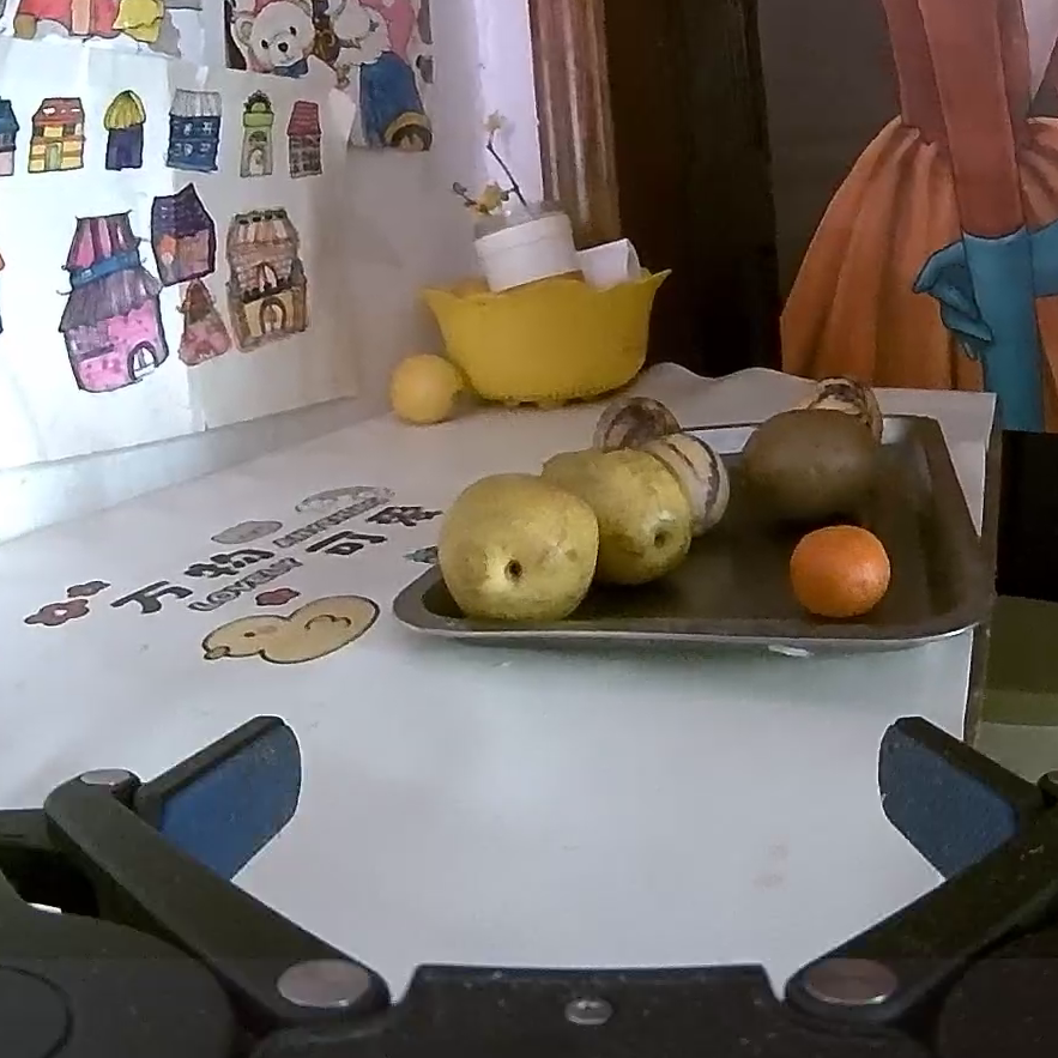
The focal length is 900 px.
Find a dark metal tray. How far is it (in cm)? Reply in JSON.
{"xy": [729, 594], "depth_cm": 32.7}
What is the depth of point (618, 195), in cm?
82.6
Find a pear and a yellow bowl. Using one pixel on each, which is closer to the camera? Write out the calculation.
Pear: at (515, 540), depth: about 28.2 cm
Yellow bowl: at (555, 340), depth: about 69.5 cm
Comparison: 28.2 < 69.5
Closer to the camera: pear
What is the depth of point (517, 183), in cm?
78.6
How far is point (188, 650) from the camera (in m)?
0.311
